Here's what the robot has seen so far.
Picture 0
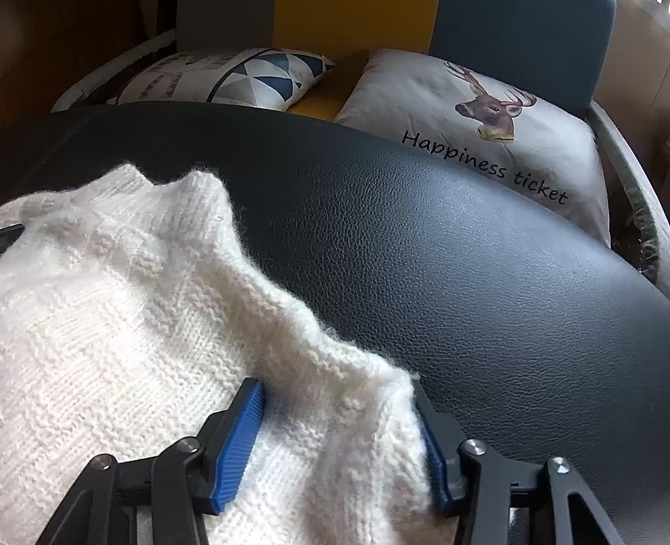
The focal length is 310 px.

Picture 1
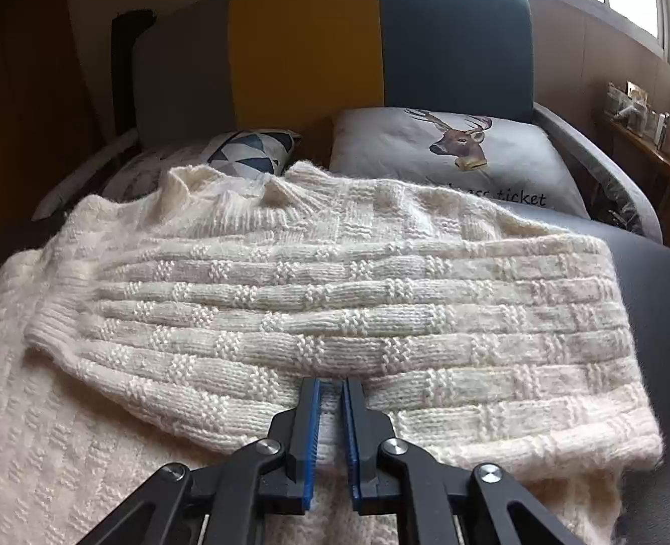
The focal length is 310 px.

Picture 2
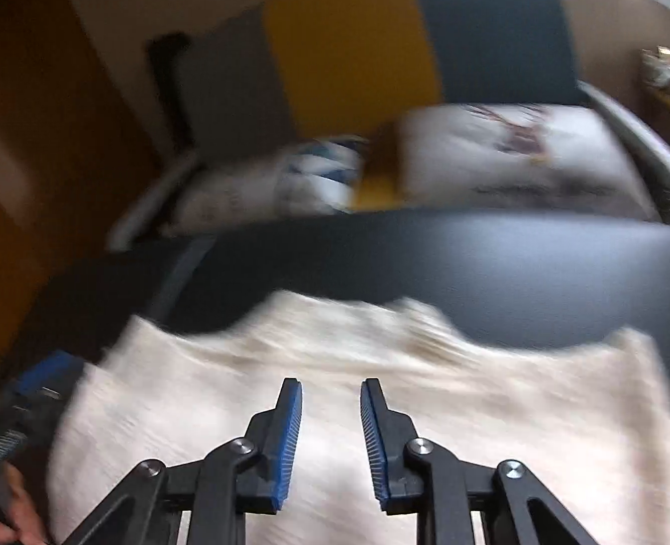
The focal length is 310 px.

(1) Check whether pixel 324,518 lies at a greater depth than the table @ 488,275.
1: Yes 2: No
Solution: 2
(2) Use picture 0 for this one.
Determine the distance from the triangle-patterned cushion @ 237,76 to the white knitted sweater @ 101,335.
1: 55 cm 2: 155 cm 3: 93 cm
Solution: 1
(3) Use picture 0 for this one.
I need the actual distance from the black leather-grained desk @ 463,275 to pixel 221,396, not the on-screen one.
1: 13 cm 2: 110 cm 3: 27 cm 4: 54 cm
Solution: 1
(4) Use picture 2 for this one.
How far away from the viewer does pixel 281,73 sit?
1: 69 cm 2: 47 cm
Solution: 1
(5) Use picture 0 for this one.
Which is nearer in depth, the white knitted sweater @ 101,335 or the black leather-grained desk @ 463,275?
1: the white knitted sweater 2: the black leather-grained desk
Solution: 1
